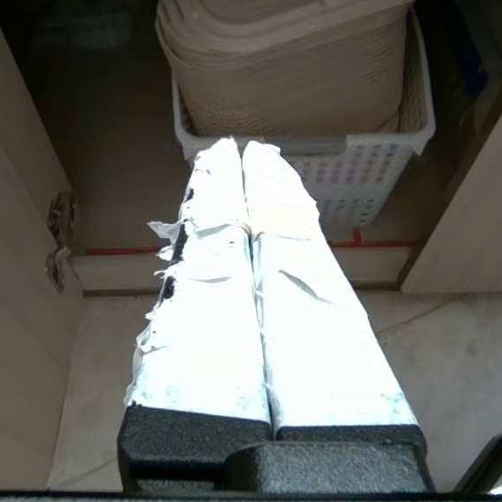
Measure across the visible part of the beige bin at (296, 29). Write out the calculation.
Real size: about 22.4 cm
Edge pixels: (160, 38), (405, 23)
Size in the image = sqrt((405 - 160)^2 + (38 - 23)^2) = 245 px
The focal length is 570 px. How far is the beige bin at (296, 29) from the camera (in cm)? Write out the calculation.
Depth = focal length * real size / size in the image = 570 * 22.4 / 245 = 52.1 cm
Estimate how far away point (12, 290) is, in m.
0.503
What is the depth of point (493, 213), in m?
0.536
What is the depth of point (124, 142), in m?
0.810
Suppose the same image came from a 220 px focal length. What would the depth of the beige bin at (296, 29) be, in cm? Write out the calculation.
Depth = focal length * real size / size in the image = 220 * 22.4 / 245 = 20.1 cm
